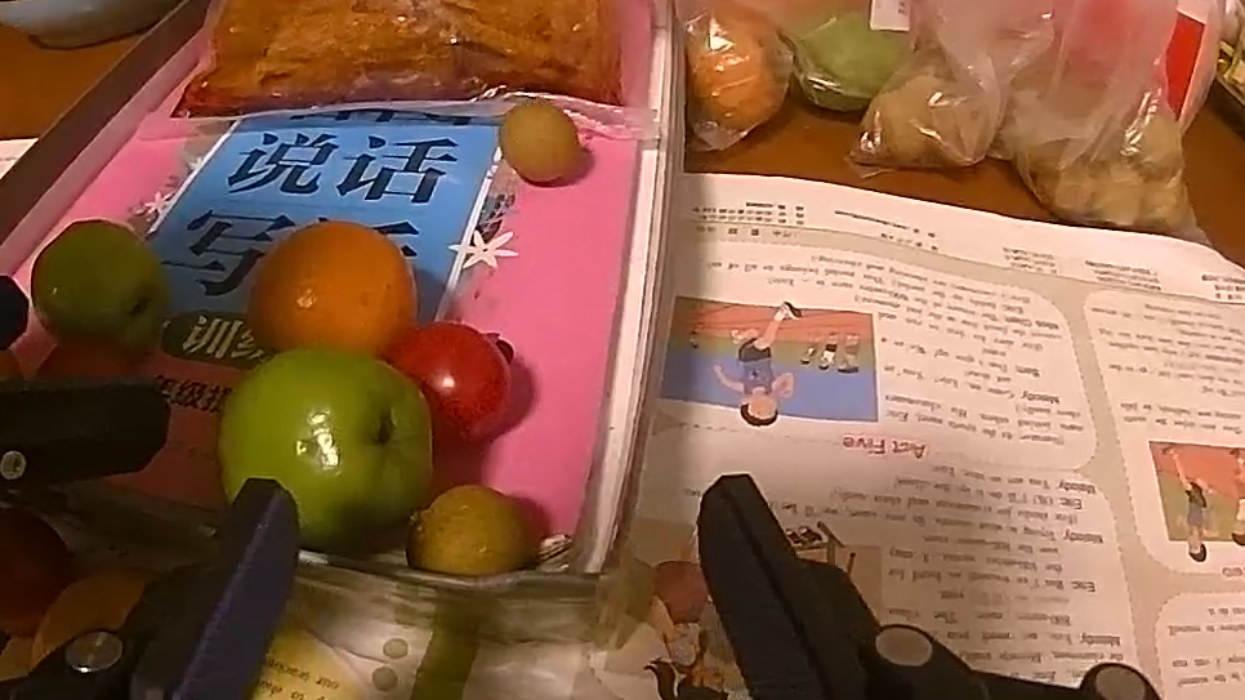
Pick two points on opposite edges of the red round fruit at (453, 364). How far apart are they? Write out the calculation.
Real span ≈ 2.8 cm
Opposite edges: (424, 325), (499, 424)
Span in the image = √((499 − 424)² + (424 − 325)²) = 124 px
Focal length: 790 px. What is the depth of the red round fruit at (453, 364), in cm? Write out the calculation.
Depth = focal length × real span ÷ span in the image = 790 × 2.8 ÷ 124 = 17.8 cm
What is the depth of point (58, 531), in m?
0.166
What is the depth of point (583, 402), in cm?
19.5
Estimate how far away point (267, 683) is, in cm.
15.6
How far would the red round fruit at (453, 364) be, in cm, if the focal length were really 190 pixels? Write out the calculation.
Depth = focal length × real span ÷ span in the image = 190 × 2.8 ÷ 124 = 4.3 cm
